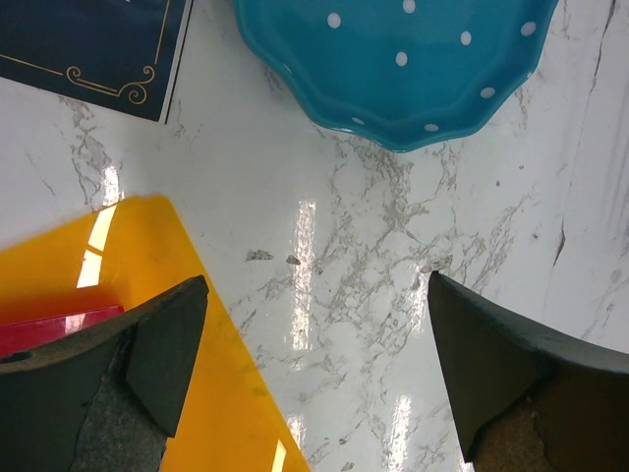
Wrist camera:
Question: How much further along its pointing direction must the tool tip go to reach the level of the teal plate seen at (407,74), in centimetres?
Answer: 13.0 cm

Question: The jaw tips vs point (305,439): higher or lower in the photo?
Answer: Higher

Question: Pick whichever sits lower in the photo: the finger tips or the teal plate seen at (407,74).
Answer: The finger tips

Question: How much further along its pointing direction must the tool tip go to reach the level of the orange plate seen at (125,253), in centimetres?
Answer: 4.1 cm

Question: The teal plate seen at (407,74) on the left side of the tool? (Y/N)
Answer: N

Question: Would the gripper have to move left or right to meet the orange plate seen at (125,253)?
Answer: Left

